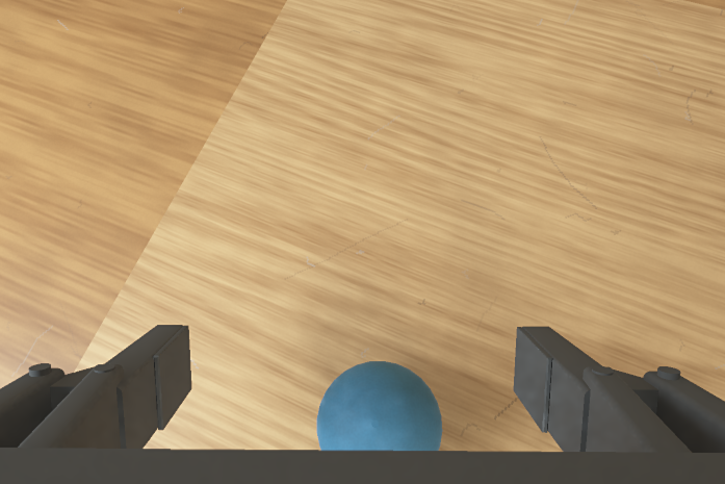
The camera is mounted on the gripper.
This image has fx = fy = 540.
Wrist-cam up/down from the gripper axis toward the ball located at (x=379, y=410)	down
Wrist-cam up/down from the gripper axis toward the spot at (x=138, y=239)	up
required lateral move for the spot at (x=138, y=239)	left
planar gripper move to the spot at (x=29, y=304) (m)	0.13 left, 0.00 up
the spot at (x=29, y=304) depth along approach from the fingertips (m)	0.05
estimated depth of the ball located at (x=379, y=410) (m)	0.16
